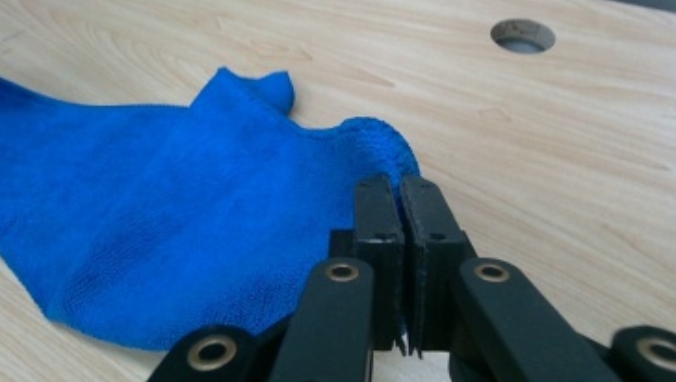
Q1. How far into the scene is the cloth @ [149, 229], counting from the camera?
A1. The camera is 21.5 cm from the cloth @ [149, 229].

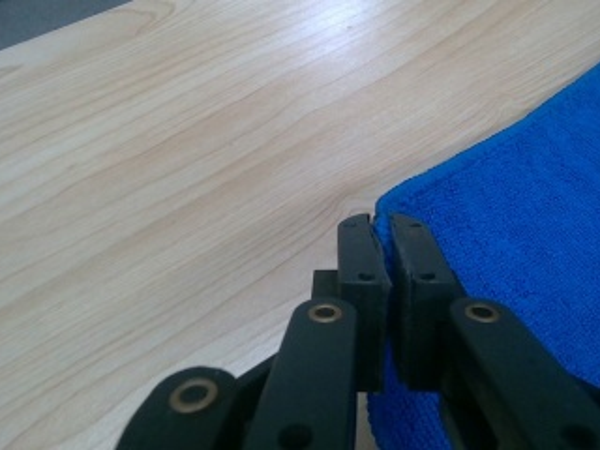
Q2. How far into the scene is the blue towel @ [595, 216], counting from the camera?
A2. The camera is 15.4 cm from the blue towel @ [595, 216].

